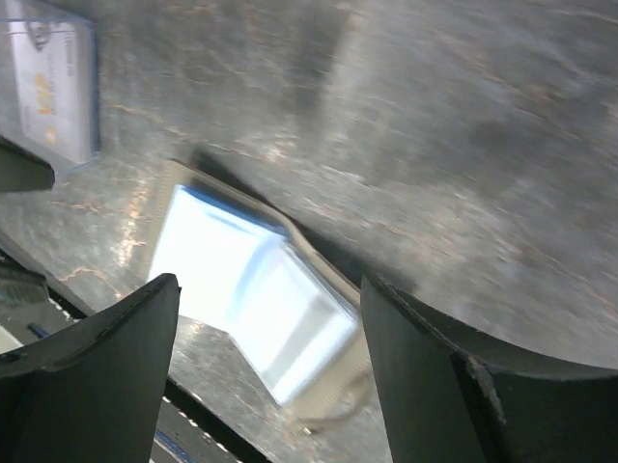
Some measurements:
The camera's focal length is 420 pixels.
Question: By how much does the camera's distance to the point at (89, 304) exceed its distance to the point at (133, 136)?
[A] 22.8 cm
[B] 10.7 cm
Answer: B

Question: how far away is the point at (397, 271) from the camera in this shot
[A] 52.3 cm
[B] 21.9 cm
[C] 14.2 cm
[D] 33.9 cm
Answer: B

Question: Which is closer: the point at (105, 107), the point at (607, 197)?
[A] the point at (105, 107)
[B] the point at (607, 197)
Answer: B

